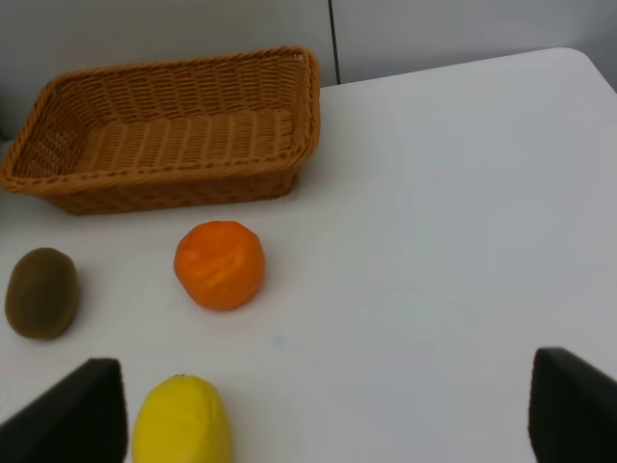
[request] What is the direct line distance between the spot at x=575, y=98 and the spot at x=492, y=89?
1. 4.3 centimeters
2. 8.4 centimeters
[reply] 2. 8.4 centimeters
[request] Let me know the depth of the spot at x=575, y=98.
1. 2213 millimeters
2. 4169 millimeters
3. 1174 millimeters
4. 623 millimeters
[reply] 4. 623 millimeters
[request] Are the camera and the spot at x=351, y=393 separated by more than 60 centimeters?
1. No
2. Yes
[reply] 1. No
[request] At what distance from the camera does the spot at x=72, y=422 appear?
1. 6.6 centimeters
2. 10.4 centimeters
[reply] 2. 10.4 centimeters
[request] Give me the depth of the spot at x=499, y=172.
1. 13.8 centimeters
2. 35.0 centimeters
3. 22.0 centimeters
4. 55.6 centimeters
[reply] 4. 55.6 centimeters
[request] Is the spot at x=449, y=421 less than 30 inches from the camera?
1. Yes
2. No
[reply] 1. Yes
